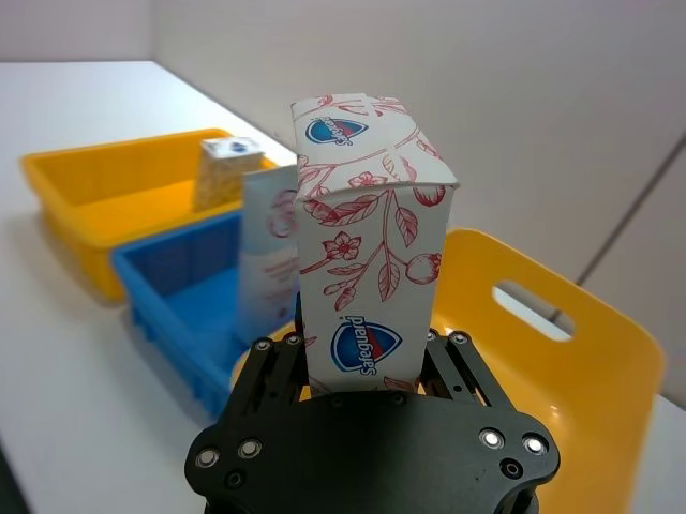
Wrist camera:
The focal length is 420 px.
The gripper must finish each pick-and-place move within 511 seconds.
Operator: Need depth of pixel (390, 40) from the camera. [millimeters] No need to be exact. Reply in plain English.
Robot: Pixel (390, 40) sits about 501 mm away.
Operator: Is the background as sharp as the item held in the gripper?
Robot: No, it's blurrier
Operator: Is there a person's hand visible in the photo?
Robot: No, none visible
Operator: How far would I have to move to get from the pack located at (370, 269) to pixel (669, 126) in a straight line (millimeters)? No need to be exact. Reply in plain English.
Robot: 390 mm or so.
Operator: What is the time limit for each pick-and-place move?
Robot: 511 seconds
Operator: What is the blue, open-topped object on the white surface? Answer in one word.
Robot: Bin
Operator: how much behind the pack located at (370, 269) is pixel (453, 259)
[millimeters] No need to be exact. Reply in plain English.
Robot: 267 mm.
